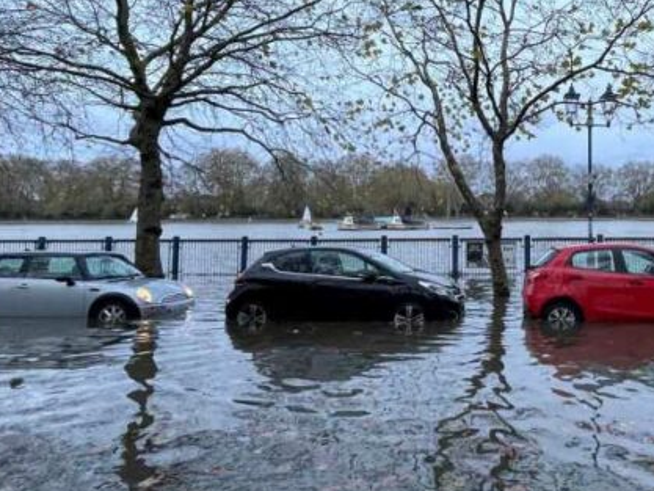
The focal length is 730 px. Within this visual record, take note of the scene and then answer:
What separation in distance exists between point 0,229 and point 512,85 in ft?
181

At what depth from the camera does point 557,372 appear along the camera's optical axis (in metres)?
7.37

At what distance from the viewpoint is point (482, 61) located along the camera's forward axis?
50.7 feet

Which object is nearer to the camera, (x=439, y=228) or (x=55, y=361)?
(x=55, y=361)

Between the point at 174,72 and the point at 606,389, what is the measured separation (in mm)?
13625

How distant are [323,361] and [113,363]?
2402 millimetres

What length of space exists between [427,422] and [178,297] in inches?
344

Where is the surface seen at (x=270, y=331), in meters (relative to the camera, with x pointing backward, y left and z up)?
(-11.57, 0.84, -1.33)

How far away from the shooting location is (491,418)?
5.63 metres

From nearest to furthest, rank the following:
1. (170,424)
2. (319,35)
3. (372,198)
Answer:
(170,424), (319,35), (372,198)

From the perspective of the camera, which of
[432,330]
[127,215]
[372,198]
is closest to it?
[432,330]

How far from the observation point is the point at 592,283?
11.1 metres

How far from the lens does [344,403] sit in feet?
21.0

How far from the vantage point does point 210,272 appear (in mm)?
26051

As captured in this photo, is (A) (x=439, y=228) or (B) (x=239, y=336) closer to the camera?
(B) (x=239, y=336)

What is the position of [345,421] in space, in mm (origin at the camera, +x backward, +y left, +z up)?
(-5808, -157, -1386)

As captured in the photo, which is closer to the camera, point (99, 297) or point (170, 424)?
point (170, 424)

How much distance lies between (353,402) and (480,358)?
8.20 ft

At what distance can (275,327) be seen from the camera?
12136mm

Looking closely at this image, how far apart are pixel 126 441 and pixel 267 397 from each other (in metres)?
1.57

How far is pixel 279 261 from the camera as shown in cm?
1263

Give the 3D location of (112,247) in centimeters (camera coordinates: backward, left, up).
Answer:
(-2510, 685, -6)

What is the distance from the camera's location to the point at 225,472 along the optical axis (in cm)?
467
